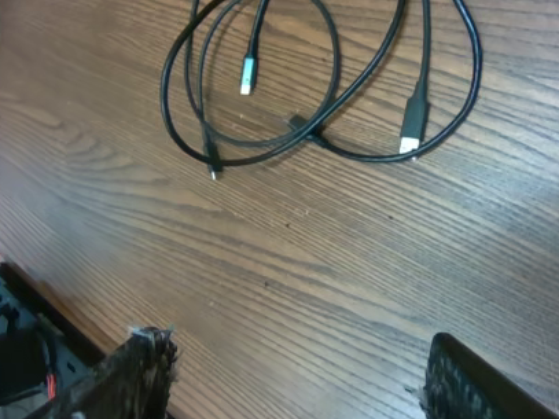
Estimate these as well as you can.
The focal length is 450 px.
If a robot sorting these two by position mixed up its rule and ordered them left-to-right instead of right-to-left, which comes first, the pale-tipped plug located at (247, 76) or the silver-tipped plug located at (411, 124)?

the pale-tipped plug

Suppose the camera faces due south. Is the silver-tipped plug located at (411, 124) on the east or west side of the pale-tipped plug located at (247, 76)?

west

